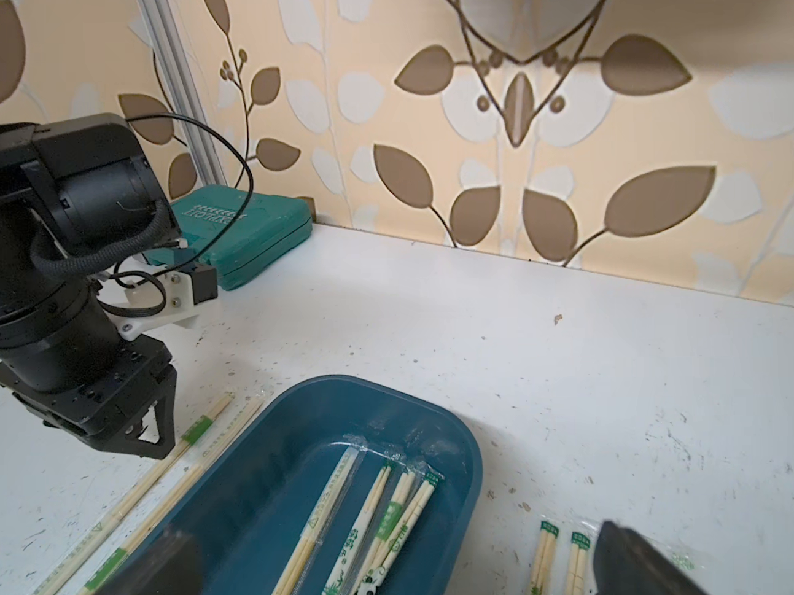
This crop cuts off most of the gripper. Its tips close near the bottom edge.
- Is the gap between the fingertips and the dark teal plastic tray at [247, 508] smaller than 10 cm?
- No.
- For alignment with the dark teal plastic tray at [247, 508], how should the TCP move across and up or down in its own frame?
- 10.9 cm to the left and 16.4 cm down.
